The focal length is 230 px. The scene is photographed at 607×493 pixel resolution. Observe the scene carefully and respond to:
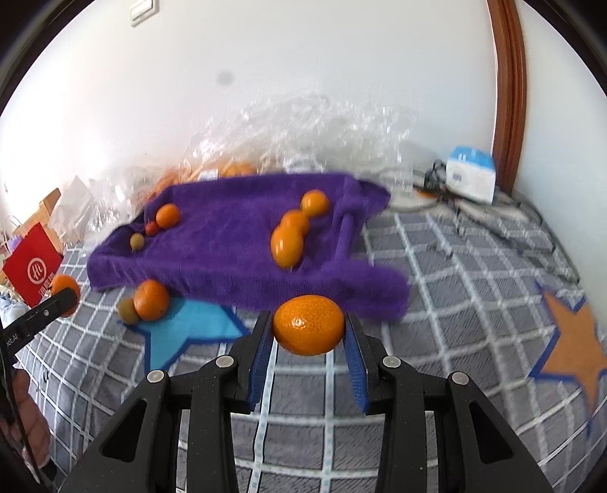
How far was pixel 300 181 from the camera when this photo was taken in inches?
12.69

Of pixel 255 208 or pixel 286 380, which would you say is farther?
pixel 255 208

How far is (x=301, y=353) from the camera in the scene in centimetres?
10.4

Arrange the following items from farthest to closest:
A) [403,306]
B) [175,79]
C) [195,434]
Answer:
[175,79] → [403,306] → [195,434]

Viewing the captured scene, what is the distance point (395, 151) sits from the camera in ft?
1.165

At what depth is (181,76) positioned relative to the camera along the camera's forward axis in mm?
338

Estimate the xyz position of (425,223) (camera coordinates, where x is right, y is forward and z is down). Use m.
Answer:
(0.142, 0.254, -0.041)

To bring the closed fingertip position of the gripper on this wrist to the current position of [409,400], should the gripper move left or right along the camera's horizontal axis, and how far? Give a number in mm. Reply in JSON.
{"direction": "right", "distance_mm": 29}

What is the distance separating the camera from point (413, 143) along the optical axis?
41.6cm

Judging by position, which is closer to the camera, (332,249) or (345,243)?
(345,243)

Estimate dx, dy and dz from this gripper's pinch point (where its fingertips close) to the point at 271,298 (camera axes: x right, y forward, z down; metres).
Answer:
(-0.030, 0.052, -0.004)

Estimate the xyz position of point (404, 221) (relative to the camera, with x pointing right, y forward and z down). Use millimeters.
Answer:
(116, 264, -44)

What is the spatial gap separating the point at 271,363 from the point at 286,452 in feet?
0.223

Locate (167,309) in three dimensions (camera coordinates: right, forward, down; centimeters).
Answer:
(-13.9, 19.7, 5.1)

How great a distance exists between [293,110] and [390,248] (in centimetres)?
32.9

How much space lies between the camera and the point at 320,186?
314 mm

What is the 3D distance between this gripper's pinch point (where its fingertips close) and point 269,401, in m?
0.066

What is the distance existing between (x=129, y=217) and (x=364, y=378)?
0.450 metres

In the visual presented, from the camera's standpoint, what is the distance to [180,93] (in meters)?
0.367

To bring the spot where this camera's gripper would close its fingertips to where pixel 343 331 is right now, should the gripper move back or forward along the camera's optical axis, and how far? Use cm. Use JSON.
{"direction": "back", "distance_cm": 2.1}

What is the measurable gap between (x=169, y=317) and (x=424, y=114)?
21.55 inches

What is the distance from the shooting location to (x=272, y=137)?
39.5 cm

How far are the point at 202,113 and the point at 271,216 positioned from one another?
338mm

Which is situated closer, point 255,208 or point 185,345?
point 185,345

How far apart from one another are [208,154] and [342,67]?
31.7 cm

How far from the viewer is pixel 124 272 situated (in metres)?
0.216

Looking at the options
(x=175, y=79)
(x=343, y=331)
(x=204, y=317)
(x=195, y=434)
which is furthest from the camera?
(x=175, y=79)
